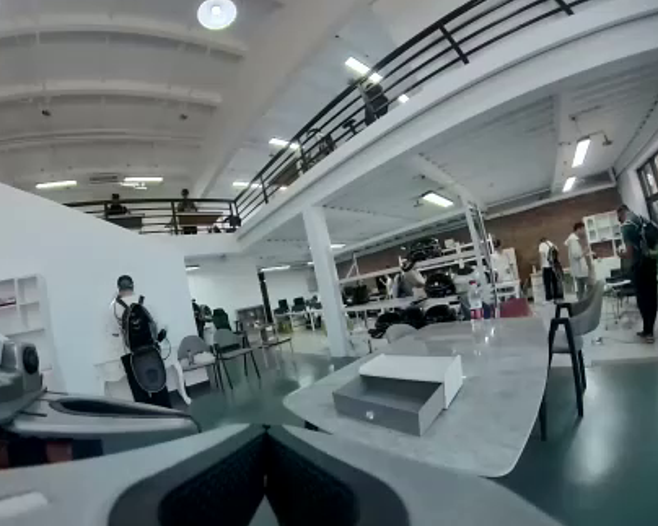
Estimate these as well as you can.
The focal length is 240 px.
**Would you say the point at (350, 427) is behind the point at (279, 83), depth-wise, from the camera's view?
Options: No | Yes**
No

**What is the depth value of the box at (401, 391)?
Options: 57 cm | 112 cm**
57 cm

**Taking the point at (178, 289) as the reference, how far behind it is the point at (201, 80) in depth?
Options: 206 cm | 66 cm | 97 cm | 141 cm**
141 cm

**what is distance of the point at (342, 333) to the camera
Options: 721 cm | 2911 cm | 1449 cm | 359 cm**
359 cm

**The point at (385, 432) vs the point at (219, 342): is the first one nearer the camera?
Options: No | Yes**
Yes

